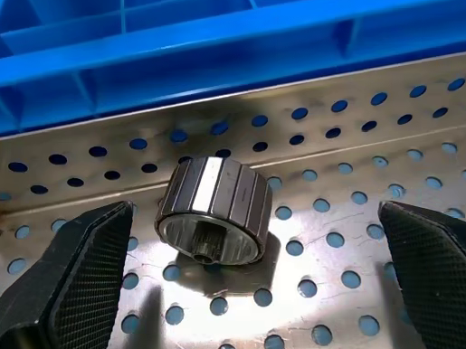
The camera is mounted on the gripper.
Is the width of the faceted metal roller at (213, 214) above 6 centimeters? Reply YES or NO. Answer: NO
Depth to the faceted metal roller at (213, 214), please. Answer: The faceted metal roller at (213, 214) lies at roughly 0.096 meters from the camera.
